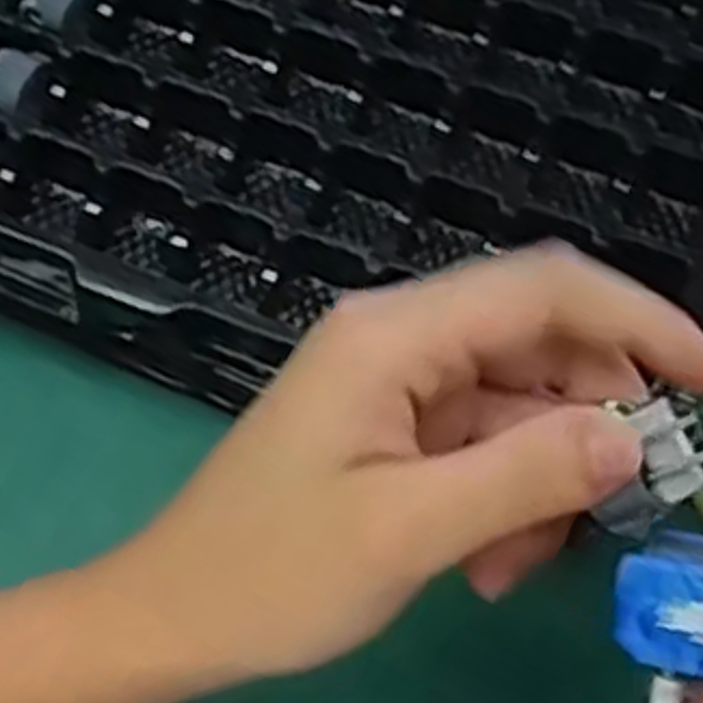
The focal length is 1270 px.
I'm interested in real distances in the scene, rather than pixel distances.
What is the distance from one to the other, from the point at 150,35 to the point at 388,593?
286mm

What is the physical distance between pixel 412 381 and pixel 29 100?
23.2 centimetres

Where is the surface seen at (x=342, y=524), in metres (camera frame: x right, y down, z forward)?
(-0.002, 0.035, 0.257)

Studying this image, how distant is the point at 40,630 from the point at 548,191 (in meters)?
0.25

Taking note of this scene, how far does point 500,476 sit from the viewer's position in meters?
0.26

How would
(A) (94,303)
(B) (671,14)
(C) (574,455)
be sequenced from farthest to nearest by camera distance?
(B) (671,14) > (A) (94,303) > (C) (574,455)

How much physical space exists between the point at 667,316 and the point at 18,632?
0.16 metres

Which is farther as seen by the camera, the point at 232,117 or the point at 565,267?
the point at 232,117

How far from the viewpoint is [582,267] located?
0.901ft

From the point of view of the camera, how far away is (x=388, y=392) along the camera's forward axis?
26.3cm

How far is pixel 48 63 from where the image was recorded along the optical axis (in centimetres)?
44.0

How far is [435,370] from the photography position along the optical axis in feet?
0.88

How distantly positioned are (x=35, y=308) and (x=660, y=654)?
0.26 meters

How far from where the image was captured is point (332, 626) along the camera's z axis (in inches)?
10.21

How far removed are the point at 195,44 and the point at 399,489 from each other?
25.8 cm

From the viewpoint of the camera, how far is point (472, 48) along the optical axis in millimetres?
456

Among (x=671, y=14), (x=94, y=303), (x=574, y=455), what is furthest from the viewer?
(x=671, y=14)

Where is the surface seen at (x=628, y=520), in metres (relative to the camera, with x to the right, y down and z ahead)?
(0.059, 0.036, 0.272)

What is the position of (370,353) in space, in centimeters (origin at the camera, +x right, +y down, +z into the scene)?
(0.4, 0.1, 26.3)

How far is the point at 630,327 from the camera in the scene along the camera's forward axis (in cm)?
27.4

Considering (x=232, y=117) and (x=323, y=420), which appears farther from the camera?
(x=232, y=117)

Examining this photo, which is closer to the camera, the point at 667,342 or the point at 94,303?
the point at 667,342

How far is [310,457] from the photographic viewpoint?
261mm
